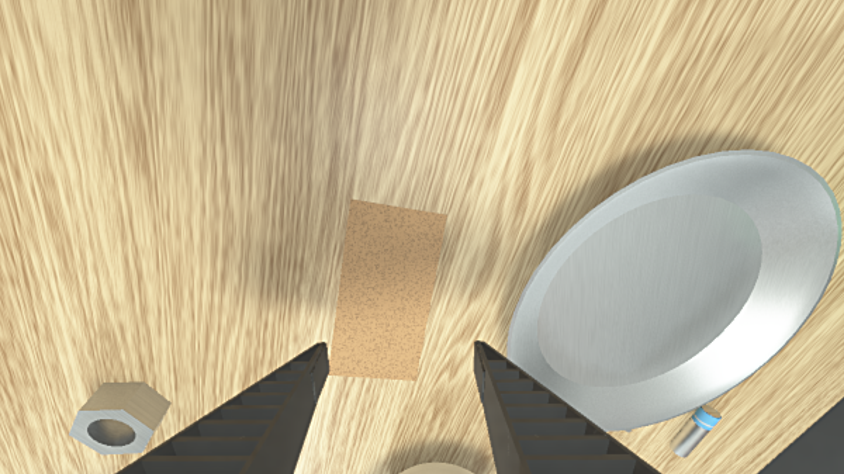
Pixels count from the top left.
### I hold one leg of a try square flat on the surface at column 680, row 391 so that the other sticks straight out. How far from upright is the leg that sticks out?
35 deg

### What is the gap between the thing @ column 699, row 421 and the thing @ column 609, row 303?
4.2 cm

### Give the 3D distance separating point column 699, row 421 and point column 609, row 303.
16.5 cm

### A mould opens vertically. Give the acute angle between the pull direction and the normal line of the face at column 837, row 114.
0 deg

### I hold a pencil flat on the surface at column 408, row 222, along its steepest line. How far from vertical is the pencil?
75 deg

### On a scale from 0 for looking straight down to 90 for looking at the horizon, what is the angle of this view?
24 deg

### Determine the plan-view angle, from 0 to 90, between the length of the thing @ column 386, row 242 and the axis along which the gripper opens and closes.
77 deg

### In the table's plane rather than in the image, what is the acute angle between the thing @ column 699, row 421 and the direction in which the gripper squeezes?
77 deg

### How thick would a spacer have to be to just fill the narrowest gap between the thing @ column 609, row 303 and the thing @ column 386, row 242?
4.6 cm

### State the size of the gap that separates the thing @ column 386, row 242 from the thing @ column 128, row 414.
11.2 cm

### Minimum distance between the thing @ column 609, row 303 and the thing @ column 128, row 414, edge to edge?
21.3 cm

